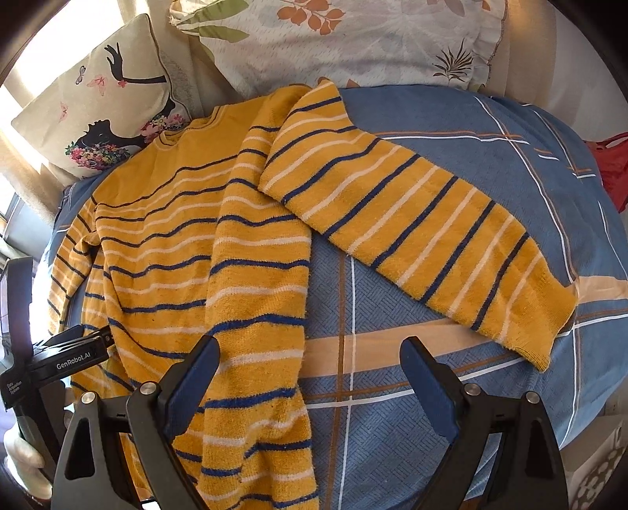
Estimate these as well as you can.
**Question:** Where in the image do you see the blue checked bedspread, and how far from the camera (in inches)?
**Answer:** (384,428), 5 inches

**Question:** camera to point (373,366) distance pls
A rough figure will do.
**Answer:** approximately 6 inches

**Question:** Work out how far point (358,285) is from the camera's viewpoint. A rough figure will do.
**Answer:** approximately 7 inches

